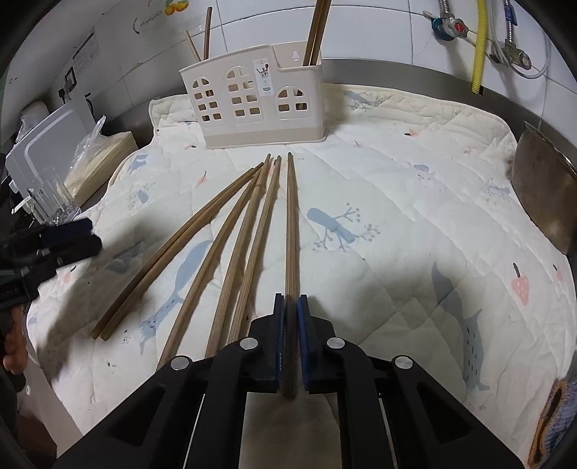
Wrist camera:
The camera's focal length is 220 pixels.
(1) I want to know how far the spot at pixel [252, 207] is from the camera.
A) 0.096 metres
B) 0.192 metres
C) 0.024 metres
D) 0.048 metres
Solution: B
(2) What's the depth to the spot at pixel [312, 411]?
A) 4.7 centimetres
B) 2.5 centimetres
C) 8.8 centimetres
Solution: C
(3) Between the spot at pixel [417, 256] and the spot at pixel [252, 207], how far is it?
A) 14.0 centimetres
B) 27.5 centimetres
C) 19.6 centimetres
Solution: A
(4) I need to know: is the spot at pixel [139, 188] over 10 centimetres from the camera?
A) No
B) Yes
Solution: B
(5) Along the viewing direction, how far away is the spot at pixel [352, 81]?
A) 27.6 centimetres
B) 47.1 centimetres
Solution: A
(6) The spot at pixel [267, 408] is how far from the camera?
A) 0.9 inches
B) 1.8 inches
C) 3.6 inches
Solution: C
